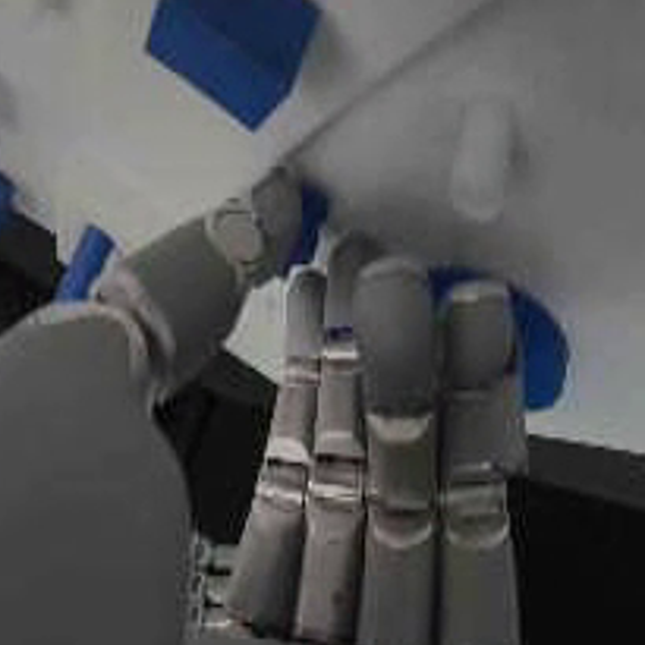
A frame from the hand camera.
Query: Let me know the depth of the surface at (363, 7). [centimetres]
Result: roughly 5.8 centimetres
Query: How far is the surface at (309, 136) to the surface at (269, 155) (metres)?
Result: roughly 0.010 metres
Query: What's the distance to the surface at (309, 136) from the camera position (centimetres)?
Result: roughly 9.5 centimetres
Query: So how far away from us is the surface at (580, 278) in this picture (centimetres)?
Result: roughly 9.6 centimetres
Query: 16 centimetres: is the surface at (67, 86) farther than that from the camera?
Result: no
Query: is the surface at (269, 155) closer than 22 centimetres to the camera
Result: yes
